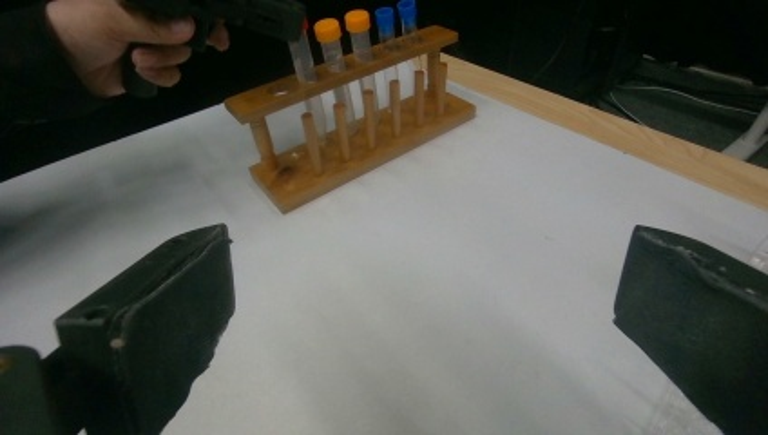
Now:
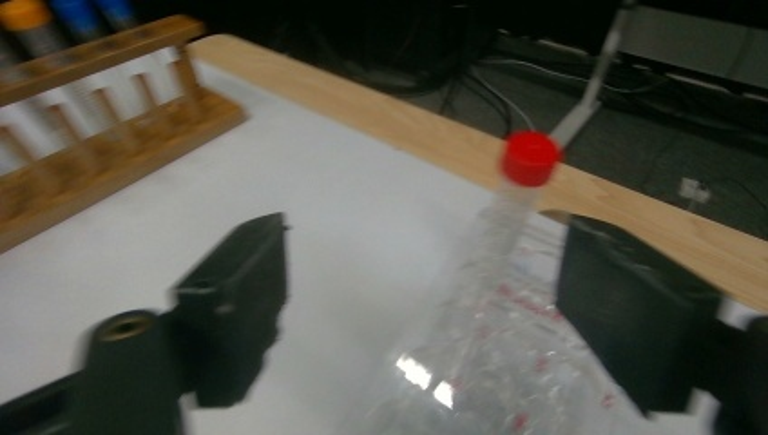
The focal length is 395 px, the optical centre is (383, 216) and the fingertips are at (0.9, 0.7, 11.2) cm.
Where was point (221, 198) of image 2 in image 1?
[471, 179]
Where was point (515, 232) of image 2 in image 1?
out of view
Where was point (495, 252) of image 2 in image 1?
out of view
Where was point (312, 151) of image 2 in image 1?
[542, 148]
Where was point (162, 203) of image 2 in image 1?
[421, 178]
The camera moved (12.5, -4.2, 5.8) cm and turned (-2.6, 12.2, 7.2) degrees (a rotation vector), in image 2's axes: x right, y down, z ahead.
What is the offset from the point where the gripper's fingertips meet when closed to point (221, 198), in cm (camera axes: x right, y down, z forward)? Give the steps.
Same point in image 1: (471, 179)
Lens distortion: small
With the camera's turn undone = (471, 179) rotated by (2.6, -12.2, -7.2) degrees = (380, 157)
Parallax in x = 380 − 221 = 159 px
Pixels from centre = 380 − 383 = -3 px
Depth = (focal length × move right − pixels from centre × move ahead) ÷ parallax = (395 × 12.5 − (-3) × 5.8) ÷ 159 = (4937.5 − (-17.4)) ÷ 159 = 4954.9 ÷ 159 = 31.2 cm
Right of the camera = (x − centre x) × depth ÷ focal length = (221 − 383) × 31.2 ÷ 395 = -12.8 cm
Down from the camera = (y − centre y) × depth ÷ focal length = (198 − 216) × 31.2 ÷ 395 = -1.4 cm
Offset = (right, down, depth) − fingertips = (-12.8, -1.4, 31.2) − (0.9, 0.7, 11.2) = (-13.7, -2.1, 20.0) cm
Would the fingertips close on that exact spot? no
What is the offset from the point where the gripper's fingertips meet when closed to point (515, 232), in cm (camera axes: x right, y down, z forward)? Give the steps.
Same point in image 1: out of view, so can't triangulate
Depth by eye ≈ 16.9 cm
Right of the camera = (x − centre x) × depth ÷ focal length = (515 − 383) × 16.9 ÷ 395 = 5.6 cm
Down from the camera = (y − centre y) × depth ÷ focal length = (232 − 216) × 16.9 ÷ 395 = 0.7 cm
Offset = (right, down, depth) − fingertips = (5.6, 0.7, 16.9) − (0.9, 0.7, 11.2) = (4.7, 0.0, 5.7) cm
Would the fingertips close on that exact spot? no
